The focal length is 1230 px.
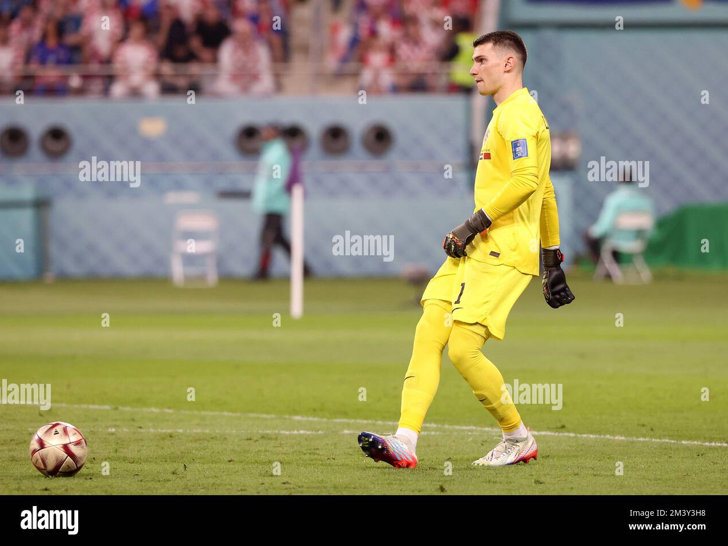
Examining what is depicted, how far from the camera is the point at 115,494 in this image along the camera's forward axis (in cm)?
586

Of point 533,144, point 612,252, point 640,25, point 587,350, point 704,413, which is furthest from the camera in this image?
point 640,25

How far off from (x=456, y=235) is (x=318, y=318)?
1016cm

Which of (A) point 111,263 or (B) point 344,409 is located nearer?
(B) point 344,409

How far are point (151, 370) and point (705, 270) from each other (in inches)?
640

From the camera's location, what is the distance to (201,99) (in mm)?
25654

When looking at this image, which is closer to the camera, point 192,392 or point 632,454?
point 632,454

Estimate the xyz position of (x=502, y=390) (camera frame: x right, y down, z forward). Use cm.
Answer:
(74, 63, 659)

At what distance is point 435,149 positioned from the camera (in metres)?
25.8

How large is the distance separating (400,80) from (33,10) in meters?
7.97

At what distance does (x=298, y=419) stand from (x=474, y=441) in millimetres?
1440

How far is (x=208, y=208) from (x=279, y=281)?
233cm

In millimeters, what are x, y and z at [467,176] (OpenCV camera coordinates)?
(2165, -2004, 25627)

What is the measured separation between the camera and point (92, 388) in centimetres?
1014

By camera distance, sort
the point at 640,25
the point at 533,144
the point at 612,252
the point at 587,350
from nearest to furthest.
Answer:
the point at 533,144 < the point at 587,350 < the point at 612,252 < the point at 640,25

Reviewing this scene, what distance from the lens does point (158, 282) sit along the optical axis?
23.6 m

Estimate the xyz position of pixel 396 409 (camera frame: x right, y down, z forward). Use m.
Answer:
(0.24, 1.00, 9.03)

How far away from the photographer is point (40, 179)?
25.7 metres

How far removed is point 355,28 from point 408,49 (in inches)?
51.7

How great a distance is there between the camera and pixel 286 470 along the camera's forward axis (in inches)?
260

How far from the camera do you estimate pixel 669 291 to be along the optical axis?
20.8 metres

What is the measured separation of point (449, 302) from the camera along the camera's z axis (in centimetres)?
666
